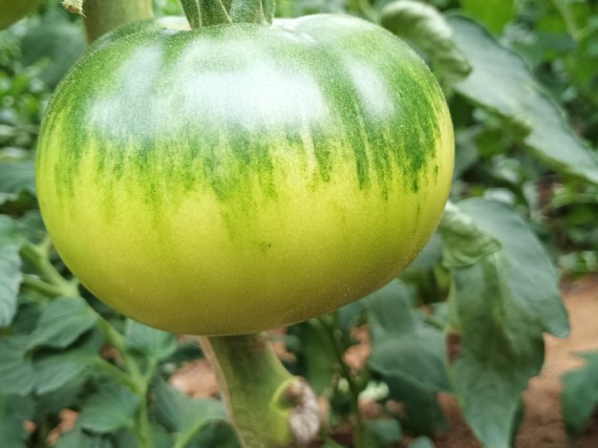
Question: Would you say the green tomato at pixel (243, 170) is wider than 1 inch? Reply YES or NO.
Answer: YES

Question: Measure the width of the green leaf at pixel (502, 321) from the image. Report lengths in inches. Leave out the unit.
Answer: 1.4

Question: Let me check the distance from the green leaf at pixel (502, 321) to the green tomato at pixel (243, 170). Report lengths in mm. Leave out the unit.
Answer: 174

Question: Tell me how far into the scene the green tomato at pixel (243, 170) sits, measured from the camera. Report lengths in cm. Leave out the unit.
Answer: 22.1

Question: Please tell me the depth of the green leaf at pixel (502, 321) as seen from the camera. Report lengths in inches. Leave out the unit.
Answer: 14.8

